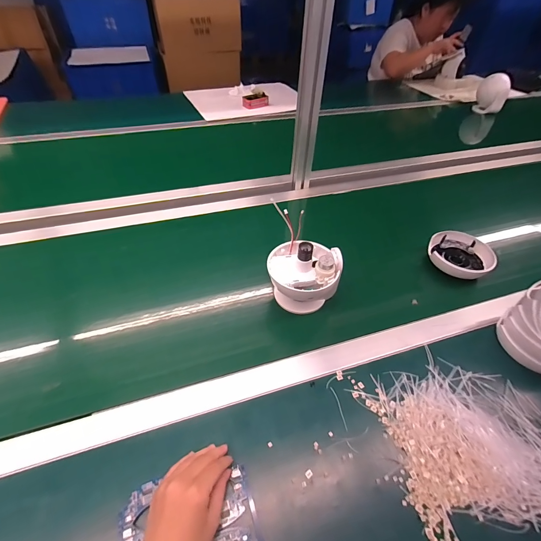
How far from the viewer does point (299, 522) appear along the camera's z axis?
0.323m

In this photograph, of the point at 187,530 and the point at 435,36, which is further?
the point at 435,36

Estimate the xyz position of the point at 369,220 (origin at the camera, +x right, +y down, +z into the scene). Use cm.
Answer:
(25.4, -12.8, 77.0)

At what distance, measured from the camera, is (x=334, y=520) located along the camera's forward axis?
32.8cm

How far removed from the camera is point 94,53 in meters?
1.987

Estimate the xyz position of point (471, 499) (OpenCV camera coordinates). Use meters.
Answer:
(0.231, 0.264, 0.346)

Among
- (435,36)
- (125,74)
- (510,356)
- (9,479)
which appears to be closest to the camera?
(9,479)

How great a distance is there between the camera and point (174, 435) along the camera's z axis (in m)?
0.381

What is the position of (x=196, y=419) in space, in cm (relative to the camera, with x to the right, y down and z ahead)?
(-9.6, 19.4, 38.9)

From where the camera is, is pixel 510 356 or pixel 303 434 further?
pixel 510 356

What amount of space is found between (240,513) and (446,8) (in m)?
1.993

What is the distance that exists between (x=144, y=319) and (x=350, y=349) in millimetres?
345

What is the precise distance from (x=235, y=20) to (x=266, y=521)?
2600mm

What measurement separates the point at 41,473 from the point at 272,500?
0.266m

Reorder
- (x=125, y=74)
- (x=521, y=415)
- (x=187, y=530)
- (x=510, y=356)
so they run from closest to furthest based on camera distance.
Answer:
1. (x=187, y=530)
2. (x=521, y=415)
3. (x=510, y=356)
4. (x=125, y=74)

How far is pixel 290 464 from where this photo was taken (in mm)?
363

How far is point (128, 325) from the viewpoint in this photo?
0.494 meters

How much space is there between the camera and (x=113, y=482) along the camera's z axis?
35.2 cm

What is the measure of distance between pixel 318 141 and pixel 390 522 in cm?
223.5

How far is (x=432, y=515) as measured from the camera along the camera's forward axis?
33.4cm

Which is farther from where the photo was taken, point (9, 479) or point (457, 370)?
point (457, 370)

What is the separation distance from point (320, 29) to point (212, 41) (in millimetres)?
2004

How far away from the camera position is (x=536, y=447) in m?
0.388
